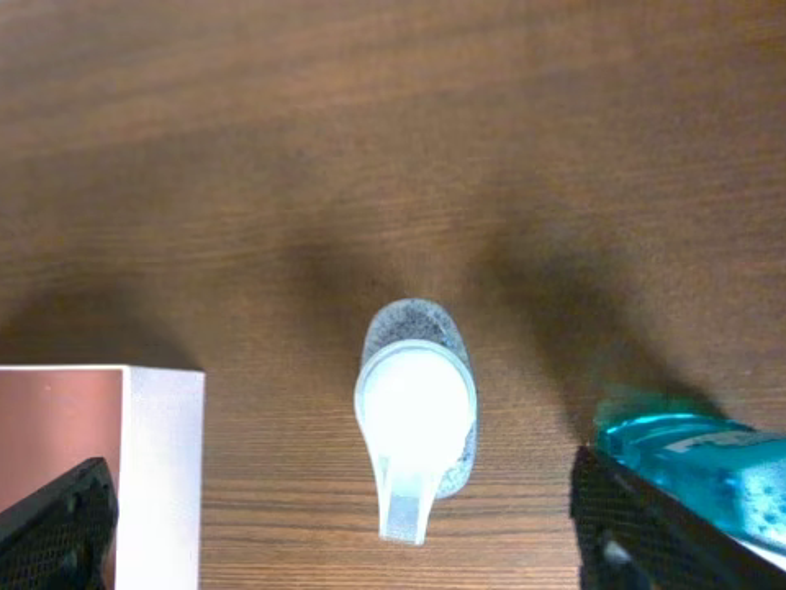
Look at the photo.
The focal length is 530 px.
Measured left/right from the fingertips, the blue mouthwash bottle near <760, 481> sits 136 millimeters to the right.
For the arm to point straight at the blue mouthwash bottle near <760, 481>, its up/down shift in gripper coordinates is 50 millimeters down.
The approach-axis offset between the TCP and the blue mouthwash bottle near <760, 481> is 54 millimeters.
